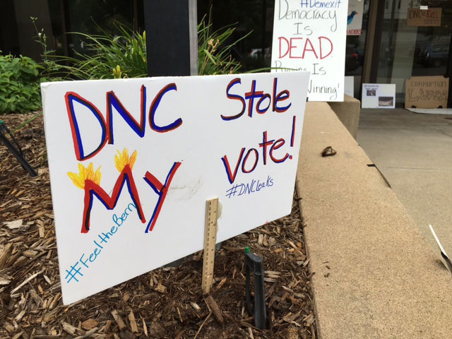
From the viewpoint of this photo, the black metal stake located at (258, 289) is 131 centimeters away.
The camera depth at the wooden ruler is 138 centimeters.
The surface at (49, 220) is at a depth of 169 centimeters.
The camera sees the surface at (294, 84) at a depth of 144 centimeters.
The distance between the lens and the surface at (151, 181) is 123 centimeters.
Along the camera's viewing axis, the surface at (122, 224) is 121 centimeters out.
